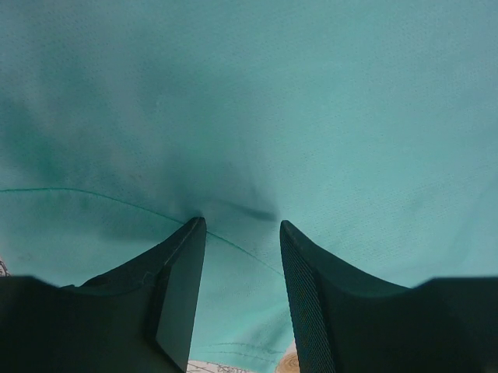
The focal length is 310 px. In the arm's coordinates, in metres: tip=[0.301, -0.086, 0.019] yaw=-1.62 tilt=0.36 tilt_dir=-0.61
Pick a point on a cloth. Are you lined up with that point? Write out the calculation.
Cloth: at (339, 118)
Going straight down, the gripper lands at: (238, 219)
Offset right in the picture ~ 0.045 m
Offset up in the picture ~ 0.050 m
Picture right, in the arm's axes = (cos(yaw), sin(yaw)) = (cos(-1.62), sin(-1.62)) = (-0.049, -0.999)
Picture up, in the arm's axes = (-sin(yaw), cos(yaw)) = (0.999, -0.049)
Move = offset right * picture right + offset up * picture up = 0.045 * (-0.049, -0.999) + 0.050 * (0.999, -0.049) = (0.048, -0.047) m
New position = tip + move = (0.301, -0.086) + (0.048, -0.047) = (0.349, -0.133) m
Distance to move = sqrt(0.048**2 + (-0.047)**2) = 0.067 m
Lined up (within 0.02 m)? 0.067 >= 0.02, so no
